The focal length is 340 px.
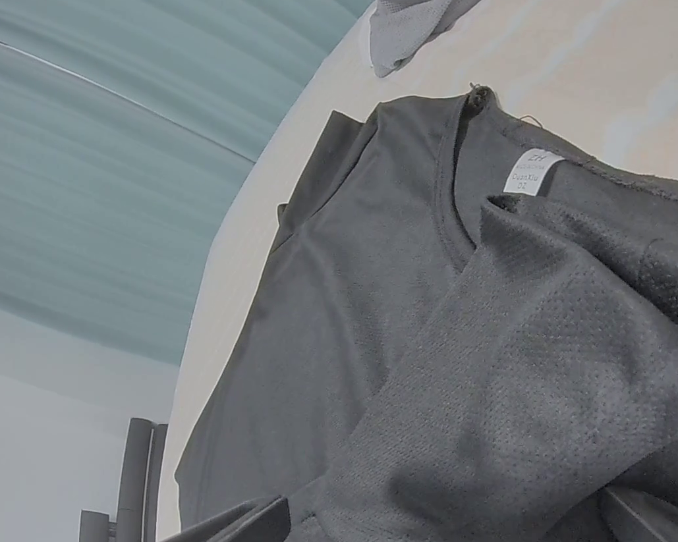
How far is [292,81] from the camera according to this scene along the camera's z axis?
1.44 m

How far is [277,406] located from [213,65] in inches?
61.91

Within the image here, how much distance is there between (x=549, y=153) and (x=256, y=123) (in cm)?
161.8

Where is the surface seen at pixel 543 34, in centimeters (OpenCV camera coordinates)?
(11.2, -15.2, 16.6)

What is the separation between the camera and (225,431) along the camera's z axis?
350mm

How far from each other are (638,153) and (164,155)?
6.066 feet

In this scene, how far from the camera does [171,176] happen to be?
166.6cm

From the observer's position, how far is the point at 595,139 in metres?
0.11

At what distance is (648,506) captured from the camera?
1.74 inches

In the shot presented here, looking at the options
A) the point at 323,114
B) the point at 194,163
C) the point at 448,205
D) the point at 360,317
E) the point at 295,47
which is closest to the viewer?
the point at 448,205

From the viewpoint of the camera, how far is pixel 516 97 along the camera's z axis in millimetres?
160

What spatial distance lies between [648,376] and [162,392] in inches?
110.18

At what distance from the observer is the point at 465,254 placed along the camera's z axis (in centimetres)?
13.8

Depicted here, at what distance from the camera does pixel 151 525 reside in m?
1.60

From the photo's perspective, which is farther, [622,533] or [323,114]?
[323,114]

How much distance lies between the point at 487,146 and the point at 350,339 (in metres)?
0.13

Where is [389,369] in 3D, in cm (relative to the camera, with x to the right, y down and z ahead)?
(2.2, 4.5, 15.1)

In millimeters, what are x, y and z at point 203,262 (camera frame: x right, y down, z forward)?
(-779, -62, 1993)

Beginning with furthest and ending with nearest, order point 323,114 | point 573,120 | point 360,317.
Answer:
point 323,114 → point 360,317 → point 573,120

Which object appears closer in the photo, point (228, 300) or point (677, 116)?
point (677, 116)

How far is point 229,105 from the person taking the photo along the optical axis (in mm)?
1486

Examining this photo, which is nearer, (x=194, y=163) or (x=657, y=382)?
(x=657, y=382)

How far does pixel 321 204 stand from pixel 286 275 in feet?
0.24
